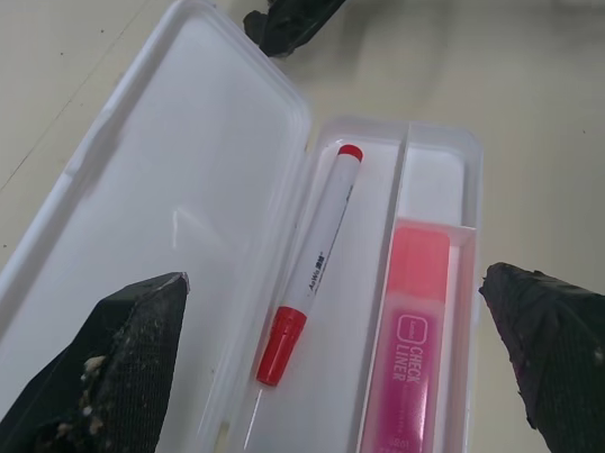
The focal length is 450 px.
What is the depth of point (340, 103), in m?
0.27
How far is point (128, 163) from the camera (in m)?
0.16
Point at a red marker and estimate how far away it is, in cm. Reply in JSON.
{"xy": [305, 282], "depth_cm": 20.5}
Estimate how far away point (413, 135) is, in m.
0.25
